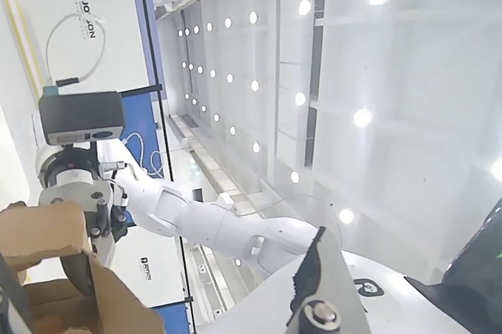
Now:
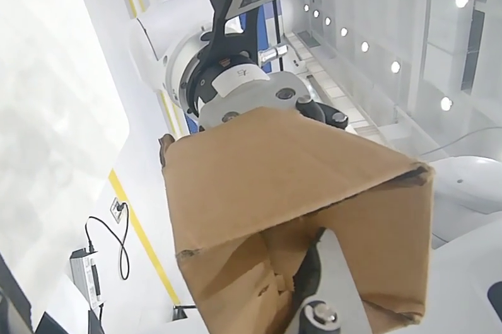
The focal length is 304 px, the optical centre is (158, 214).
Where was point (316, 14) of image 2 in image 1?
[194, 102]
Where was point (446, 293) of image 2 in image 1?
[267, 310]
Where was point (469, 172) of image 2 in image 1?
[286, 227]
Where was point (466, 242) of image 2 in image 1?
[279, 275]
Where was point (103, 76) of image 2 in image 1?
[4, 146]
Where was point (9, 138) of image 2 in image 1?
out of view
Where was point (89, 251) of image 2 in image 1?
out of view
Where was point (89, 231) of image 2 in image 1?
out of view
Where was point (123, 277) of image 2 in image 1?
out of view
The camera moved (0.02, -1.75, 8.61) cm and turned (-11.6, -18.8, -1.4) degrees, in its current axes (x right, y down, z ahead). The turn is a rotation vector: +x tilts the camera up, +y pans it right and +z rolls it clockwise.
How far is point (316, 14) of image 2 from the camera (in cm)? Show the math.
Same point in image 1: (194, 102)
Lens distortion: too large to triangulate
Estimated depth ≈ 602.1 cm
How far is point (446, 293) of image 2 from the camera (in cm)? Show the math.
Same point in image 1: (267, 310)
Lens distortion: too large to triangulate
Estimated depth ≈ 26.8 cm
